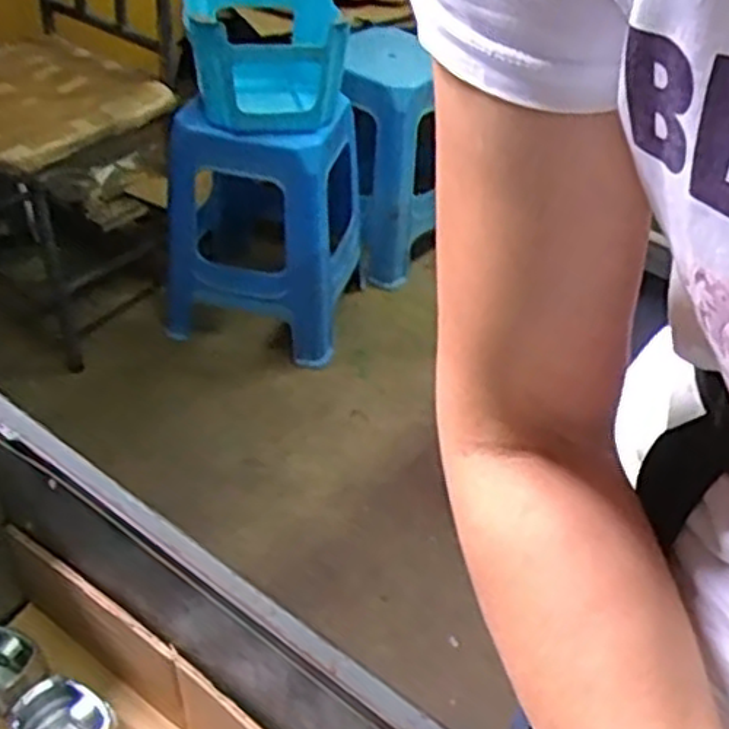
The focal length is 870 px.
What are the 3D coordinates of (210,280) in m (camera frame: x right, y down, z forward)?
(-0.288, -0.158, 1.666)

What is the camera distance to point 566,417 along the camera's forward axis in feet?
1.067

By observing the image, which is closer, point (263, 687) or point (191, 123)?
point (263, 687)

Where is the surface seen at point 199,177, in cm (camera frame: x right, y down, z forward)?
(-29.9, -34.0, 161.1)

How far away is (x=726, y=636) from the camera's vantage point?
0.320 meters

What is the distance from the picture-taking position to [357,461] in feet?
5.140

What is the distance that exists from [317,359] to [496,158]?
4.844 feet

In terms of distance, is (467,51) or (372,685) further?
(372,685)

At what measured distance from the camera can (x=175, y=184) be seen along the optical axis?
63.83 inches

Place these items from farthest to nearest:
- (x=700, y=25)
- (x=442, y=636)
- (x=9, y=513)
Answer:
(x=442, y=636)
(x=9, y=513)
(x=700, y=25)

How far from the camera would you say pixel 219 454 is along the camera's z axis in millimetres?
1531

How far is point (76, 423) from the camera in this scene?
5.060ft

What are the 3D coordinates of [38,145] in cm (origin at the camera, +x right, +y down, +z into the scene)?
(-51.4, -34.7, 142.4)

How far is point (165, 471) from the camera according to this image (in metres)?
1.490

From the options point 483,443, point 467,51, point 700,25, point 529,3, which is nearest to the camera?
point 700,25

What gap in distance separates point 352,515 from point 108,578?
82.1cm

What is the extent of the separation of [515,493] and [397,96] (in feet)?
5.300

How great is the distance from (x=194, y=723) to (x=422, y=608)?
695 millimetres

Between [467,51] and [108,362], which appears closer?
[467,51]

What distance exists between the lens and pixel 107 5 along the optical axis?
1.718 metres

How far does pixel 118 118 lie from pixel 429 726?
52.08 inches

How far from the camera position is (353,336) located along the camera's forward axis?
1.790m

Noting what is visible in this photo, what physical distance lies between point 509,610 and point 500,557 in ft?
0.063
